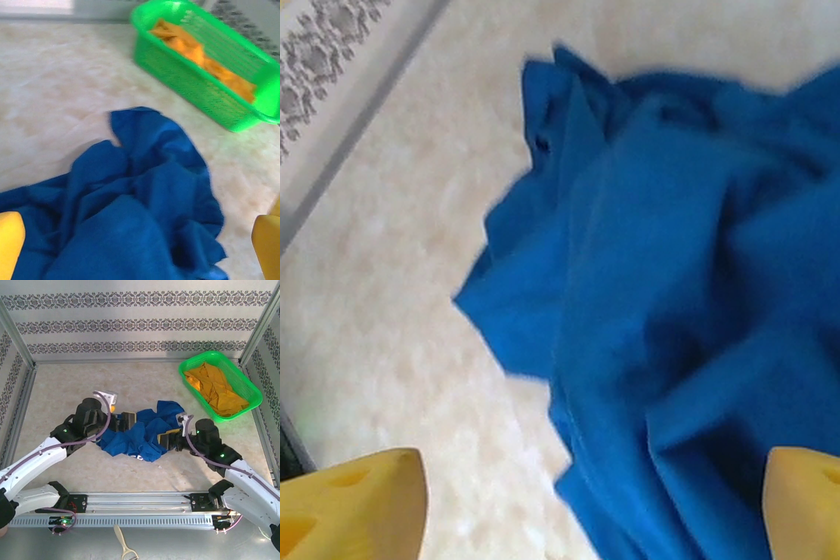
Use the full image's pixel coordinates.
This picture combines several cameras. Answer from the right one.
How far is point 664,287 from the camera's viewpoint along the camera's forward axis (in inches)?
7.58

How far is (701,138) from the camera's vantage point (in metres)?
0.218

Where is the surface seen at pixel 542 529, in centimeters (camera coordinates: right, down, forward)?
(-0.9, 12.6, 29.8)

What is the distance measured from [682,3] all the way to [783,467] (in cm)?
39.7

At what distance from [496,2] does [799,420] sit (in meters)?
0.577

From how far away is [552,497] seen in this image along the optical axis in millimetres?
303

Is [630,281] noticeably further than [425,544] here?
No

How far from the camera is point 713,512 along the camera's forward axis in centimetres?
16.5

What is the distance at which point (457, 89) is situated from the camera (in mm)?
573

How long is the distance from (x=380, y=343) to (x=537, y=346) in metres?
0.198

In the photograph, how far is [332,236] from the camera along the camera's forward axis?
0.607 m

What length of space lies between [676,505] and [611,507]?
1.06 inches

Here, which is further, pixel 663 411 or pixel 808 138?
pixel 808 138

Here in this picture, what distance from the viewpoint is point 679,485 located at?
0.166 m

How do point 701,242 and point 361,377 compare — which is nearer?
point 701,242

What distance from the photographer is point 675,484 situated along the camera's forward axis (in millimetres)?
167

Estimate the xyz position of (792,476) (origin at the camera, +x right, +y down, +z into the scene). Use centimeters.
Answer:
(3.3, 2.8, 8.2)

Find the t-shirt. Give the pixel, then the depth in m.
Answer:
(828, 297), 0.178 m
